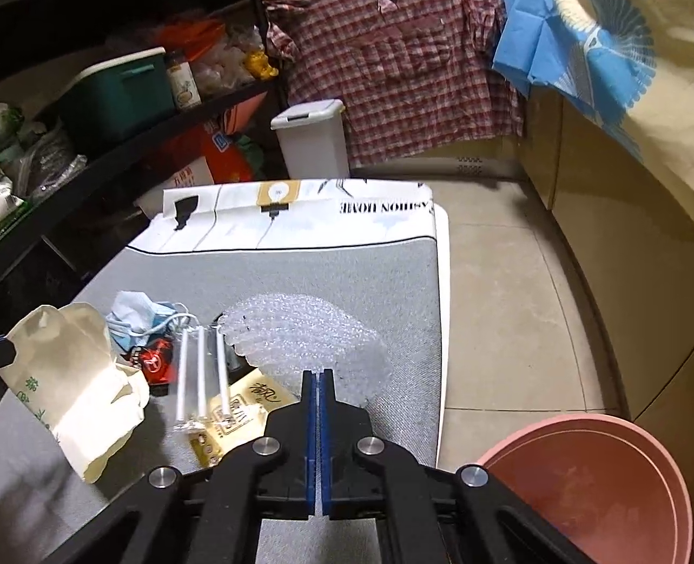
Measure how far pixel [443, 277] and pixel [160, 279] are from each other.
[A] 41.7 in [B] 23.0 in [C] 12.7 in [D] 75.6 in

C

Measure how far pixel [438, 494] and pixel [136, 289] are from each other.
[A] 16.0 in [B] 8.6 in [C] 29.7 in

A

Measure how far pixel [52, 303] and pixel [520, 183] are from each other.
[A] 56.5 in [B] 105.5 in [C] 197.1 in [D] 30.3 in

A

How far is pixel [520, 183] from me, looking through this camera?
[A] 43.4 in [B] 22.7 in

A

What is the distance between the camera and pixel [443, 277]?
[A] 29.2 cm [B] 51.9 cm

A

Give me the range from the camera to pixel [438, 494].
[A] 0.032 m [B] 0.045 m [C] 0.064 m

C

